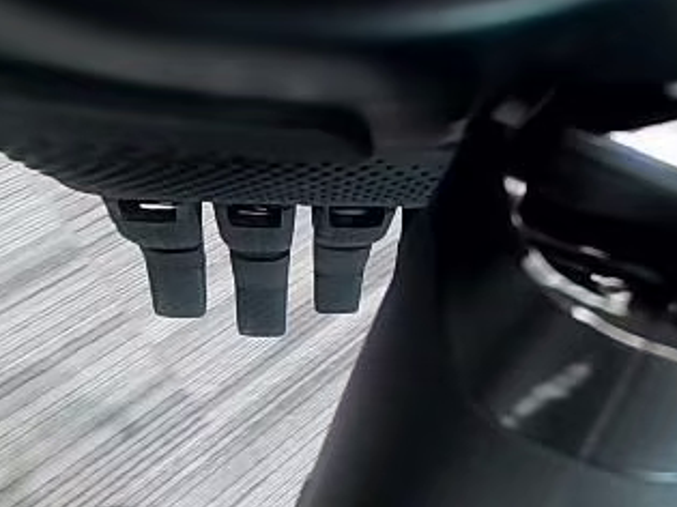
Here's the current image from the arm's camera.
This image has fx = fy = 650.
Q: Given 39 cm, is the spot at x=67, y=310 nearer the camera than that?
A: Nope.
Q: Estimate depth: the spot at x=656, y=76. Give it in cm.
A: ~5.8 cm.
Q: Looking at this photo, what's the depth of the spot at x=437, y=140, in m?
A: ~0.068 m.
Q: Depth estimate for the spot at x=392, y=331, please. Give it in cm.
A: ~6.9 cm.
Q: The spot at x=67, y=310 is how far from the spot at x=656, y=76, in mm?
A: ~566 mm.
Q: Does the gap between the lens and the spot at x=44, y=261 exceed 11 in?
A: Yep.
